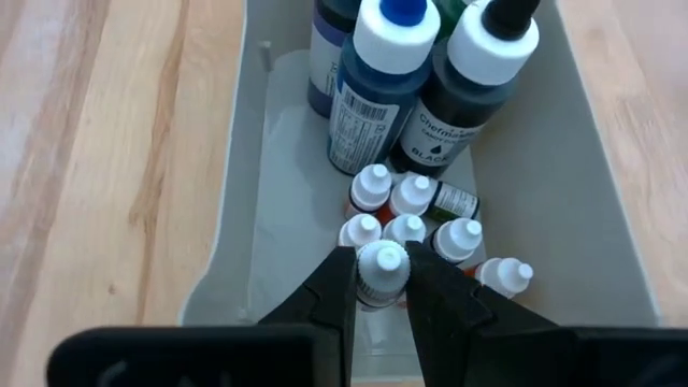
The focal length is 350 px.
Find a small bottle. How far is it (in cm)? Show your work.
Pixel: (383, 73)
Edge pixels: (338, 77), (417, 93)
Apparent span = √((417 - 338)² + (93 - 77)²) = 81 px
Real span ≈ 3.1 cm
Distance = focal length · real span / apparent span = 350 · 3.1 / 81 = 13.4 cm
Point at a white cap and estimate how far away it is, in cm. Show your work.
Pixel: (398, 23)
Edge pixels: (353, 37), (434, 37)
Apparent span = 434 - 353 = 81 px
Real span ≈ 2.7 cm
Distance = focal length · real span / apparent span = 350 · 2.7 / 81 = 11.7 cm
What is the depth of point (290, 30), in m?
0.21
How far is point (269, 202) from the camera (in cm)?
18.4
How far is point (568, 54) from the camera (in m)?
0.14
